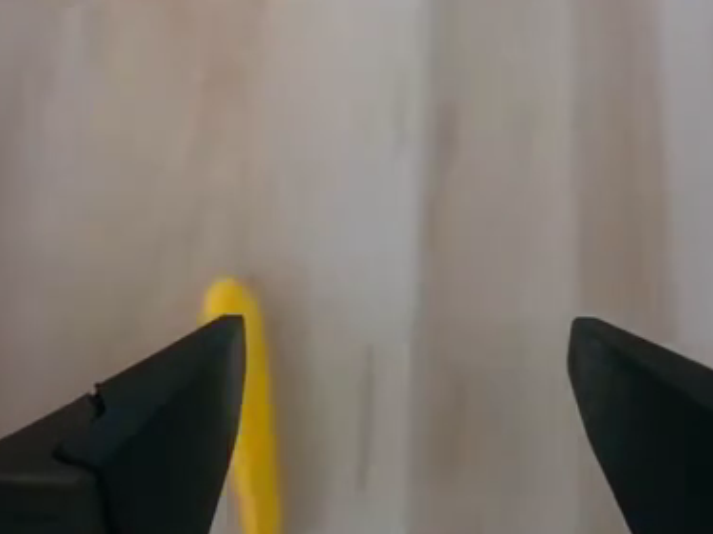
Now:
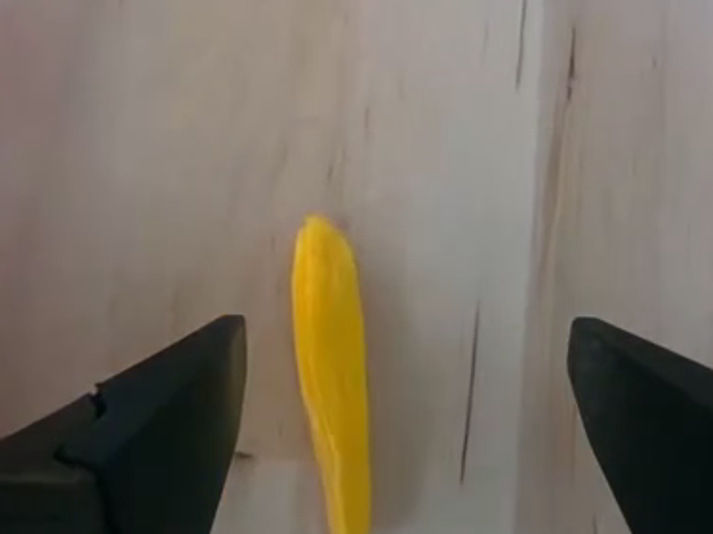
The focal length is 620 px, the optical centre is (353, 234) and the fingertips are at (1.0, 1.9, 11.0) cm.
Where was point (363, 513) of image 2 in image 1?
[274, 526]
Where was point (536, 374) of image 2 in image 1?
[423, 394]
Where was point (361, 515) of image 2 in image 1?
[272, 527]
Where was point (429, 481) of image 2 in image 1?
[333, 494]
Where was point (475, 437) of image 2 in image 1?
[374, 453]
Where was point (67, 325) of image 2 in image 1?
[4, 378]
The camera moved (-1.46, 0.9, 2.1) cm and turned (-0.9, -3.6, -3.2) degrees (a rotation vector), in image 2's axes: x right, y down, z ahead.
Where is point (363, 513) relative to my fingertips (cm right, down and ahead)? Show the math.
Same point in image 1: (274, 526)
Lens distortion: small
Without the rotation = (274, 526) rotated by (0.9, 3.6, 3.2) degrees = (298, 509)
Shift in x = 298 - 363 = -65 px
Pixels from centre = 298 - 353 = -55 px
Depth = (focal length * move right - pixels from centre * move ahead) / shift = (620 * (-1.46) - (-55) * 2.1) / (-65) = (-905.2 - (-115.5)) / (-65) = -789.7 / (-65) = 12.1 cm
Right of the camera = (x - centre x) * depth / focal length = (363 - 353) * 12.1 / 620 = 0.2 cm
Down from the camera = (y - centre y) * depth / focal length = (513 - 234) * 12.1 / 620 = 5.4 cm
From the fingertips = (right, down, depth) - fingertips = (0.2, 5.4, 12.1) - (1.0, 1.9, 11.0) = (-0.8, 3.5, 1.1) cm
Would the fingertips close on that exact spot? no
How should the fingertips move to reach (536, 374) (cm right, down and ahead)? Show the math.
Same point in image 1: (423, 394)
Lens distortion: small
Without the rotation = (423, 394) rotated by (0.9, 3.6, 3.2) degrees = (454, 390)
Shift in x = 454 - 536 = -82 px
Pixels from centre = 454 - 353 = 101 px
Depth = (focal length * move right - pixels from centre * move ahead) / shift = (620 * (-1.46) - 101 * 2.1) / (-82) = (-905.2 - 212.1) / (-82) = -1117.3 / (-82) = 13.6 cm
Right of the camera = (x - centre x) * depth / focal length = (536 - 353) * 13.6 / 620 = 4.0 cm
Down from the camera = (y - centre y) * depth / focal length = (374 - 234) * 13.6 / 620 = 3.1 cm
From the fingertips = (right, down, depth) - fingertips = (4.0, 3.1, 13.6) - (1.0, 1.9, 11.0) = (3.0, 1.2, 2.6) cm
Would the fingertips close on that exact spot? no
